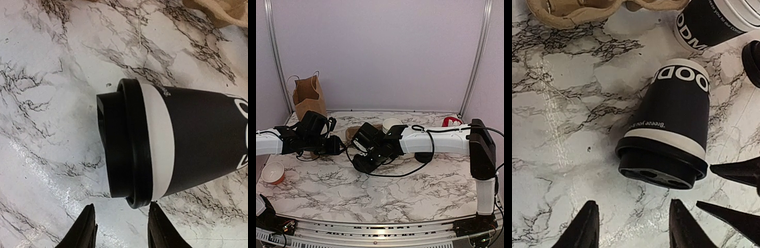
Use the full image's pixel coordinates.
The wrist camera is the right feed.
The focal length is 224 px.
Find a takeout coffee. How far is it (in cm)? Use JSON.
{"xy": [674, 116], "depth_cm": 18.2}
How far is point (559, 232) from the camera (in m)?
0.18
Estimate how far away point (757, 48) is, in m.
0.35
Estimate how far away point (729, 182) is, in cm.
29.1
